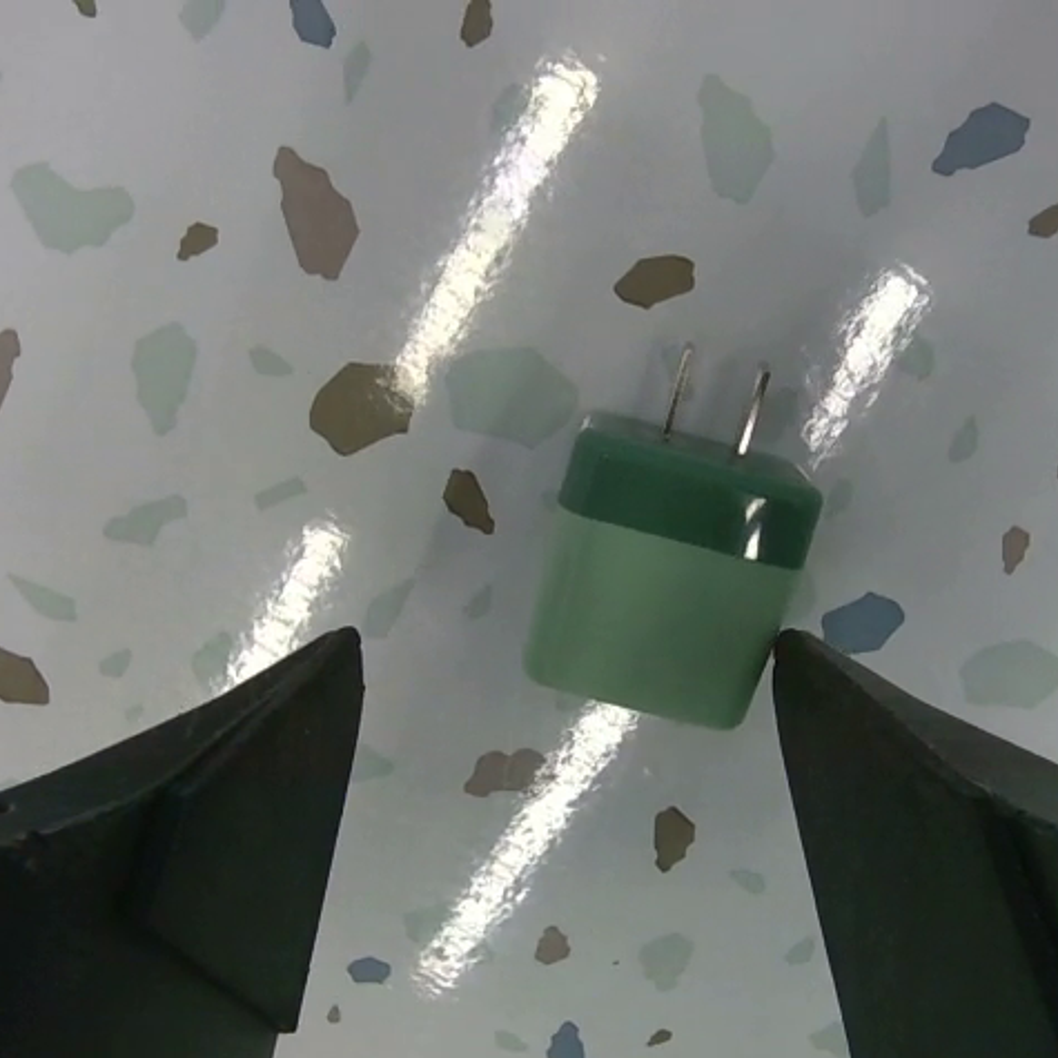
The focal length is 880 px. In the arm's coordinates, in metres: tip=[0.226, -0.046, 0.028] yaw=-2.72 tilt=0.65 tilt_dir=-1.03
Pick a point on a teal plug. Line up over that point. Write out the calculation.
Teal plug: pixel (682, 535)
Where the gripper would land: (566, 653)
Error right in the picture ≈ 0.019 m
Error up in the picture ≈ 0.022 m
Picture right, in the arm's axes = (cos(yaw), sin(yaw)) = (cos(-2.72), sin(-2.72)) = (-0.912, -0.409)
Picture up, in the arm's axes = (-sin(yaw), cos(yaw)) = (0.409, -0.912)
Move = error right × picture right + error up × picture up = 0.019 × (-0.912, -0.409) + 0.022 × (0.409, -0.912) = (-0.008, -0.028) m
Target = tip + move = (0.226, -0.046) + (-0.008, -0.028) = (0.218, -0.074) m
Distance to move = √((-0.008)² + (-0.028)²) = 0.029 m
Lined up before the move (within 0.02 m)? 0.029 ≥ 0.02, so no
